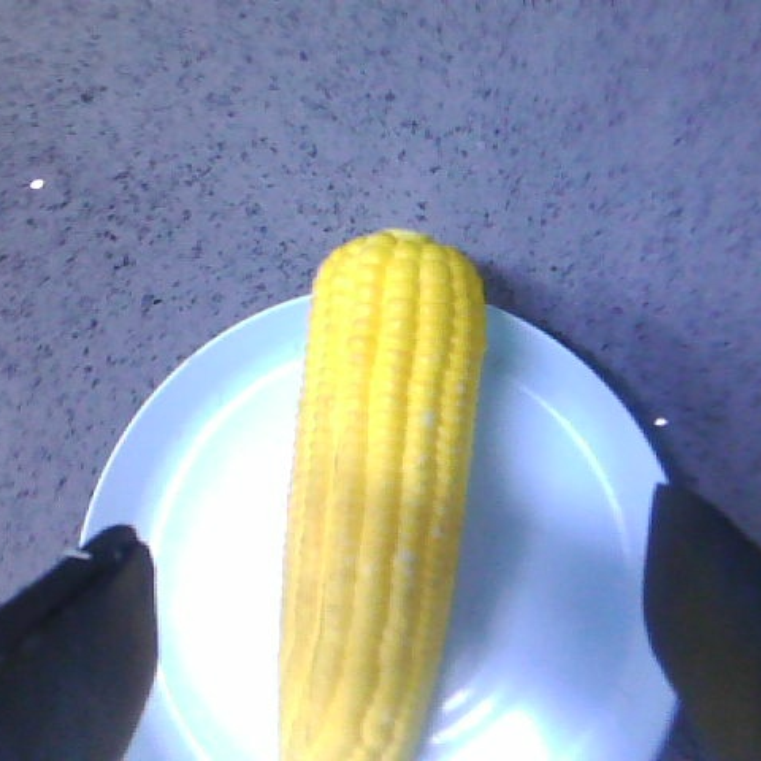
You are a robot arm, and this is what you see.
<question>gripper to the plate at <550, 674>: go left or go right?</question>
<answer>Right</answer>
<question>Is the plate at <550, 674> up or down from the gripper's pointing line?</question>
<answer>Down</answer>
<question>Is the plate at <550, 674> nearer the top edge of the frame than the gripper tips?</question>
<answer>No</answer>
